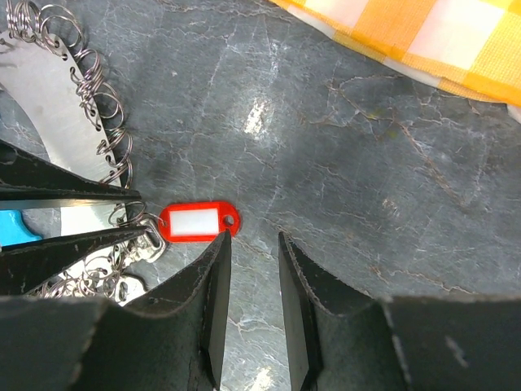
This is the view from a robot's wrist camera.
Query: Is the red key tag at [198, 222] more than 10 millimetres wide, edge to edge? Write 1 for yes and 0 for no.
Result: 1
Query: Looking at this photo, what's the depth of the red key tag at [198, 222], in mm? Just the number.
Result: 180
